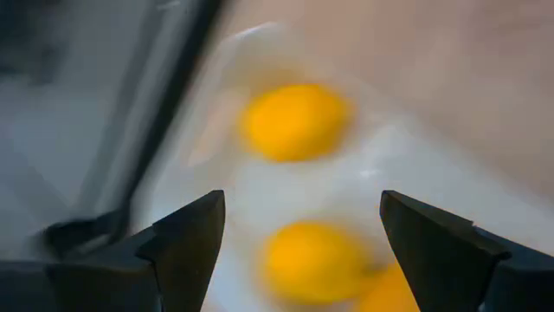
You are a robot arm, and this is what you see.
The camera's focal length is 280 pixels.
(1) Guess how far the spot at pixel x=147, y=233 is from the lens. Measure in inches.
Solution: Approximately 2.7 in.
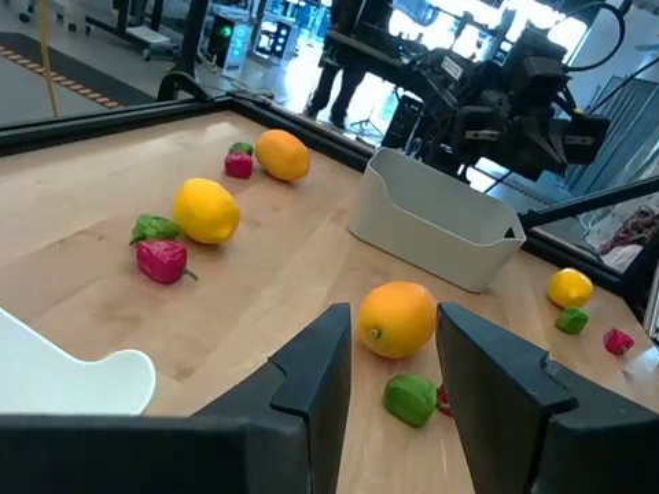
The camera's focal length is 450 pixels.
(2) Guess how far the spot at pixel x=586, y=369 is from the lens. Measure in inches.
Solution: Approximately 17.5 in.
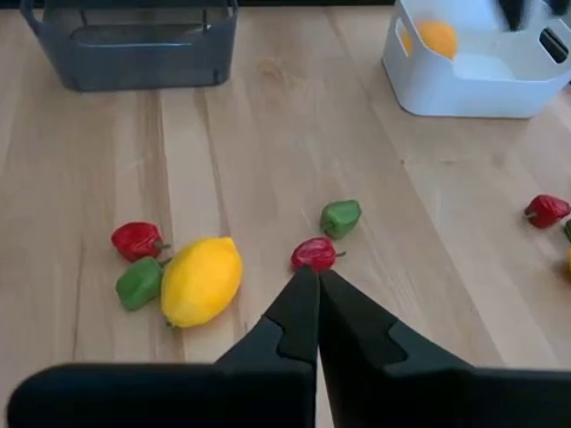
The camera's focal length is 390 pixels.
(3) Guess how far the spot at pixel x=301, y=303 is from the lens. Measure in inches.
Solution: Approximately 3.1 in.
